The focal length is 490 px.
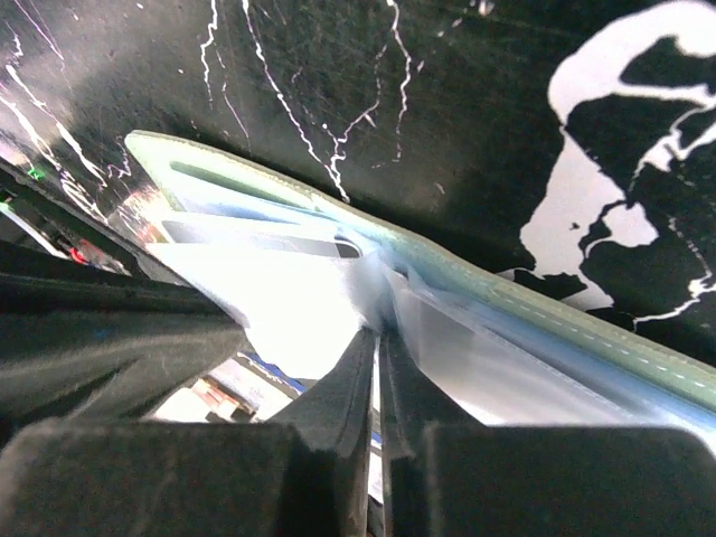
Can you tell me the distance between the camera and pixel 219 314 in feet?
0.537

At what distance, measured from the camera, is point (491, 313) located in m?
0.097

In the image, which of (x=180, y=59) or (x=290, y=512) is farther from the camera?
(x=180, y=59)

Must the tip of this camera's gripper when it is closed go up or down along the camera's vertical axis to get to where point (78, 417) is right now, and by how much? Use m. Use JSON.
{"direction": "down", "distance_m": 0.019}

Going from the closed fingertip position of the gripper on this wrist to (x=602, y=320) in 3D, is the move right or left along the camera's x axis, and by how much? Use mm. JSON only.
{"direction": "right", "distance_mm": 38}

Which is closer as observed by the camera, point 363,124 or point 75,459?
point 75,459

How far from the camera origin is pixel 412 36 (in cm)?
6.4

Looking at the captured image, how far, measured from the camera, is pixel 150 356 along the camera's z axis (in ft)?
0.454

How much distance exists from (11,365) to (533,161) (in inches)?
4.35

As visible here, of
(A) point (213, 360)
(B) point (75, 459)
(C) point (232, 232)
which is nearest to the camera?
(B) point (75, 459)

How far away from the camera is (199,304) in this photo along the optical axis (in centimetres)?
15.8

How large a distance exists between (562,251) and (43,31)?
5.34 inches

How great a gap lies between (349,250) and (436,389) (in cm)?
3.8

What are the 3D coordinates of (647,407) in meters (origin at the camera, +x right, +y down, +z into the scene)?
(0.054, 0.026, 0.087)

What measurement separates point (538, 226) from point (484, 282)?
0.056 feet

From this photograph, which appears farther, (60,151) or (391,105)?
(60,151)

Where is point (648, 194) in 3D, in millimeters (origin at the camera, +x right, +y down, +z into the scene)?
(38, -10, 61)

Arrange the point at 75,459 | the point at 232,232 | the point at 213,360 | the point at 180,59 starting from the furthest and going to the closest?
the point at 213,360 > the point at 232,232 > the point at 180,59 > the point at 75,459

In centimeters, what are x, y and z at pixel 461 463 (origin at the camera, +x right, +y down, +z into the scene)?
(0.7, 1.3, 3.1)

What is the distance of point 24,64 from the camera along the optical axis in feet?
0.496

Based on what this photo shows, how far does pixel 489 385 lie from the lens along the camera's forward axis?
112 mm

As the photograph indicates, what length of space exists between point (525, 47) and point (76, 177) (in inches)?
8.86

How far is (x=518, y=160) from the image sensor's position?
0.069 metres

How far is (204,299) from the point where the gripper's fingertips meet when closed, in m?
0.057

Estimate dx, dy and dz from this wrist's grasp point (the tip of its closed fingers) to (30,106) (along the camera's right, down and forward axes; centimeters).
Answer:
(-12.4, -7.9, 3.1)

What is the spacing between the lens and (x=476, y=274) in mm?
91

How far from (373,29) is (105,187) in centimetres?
17.9
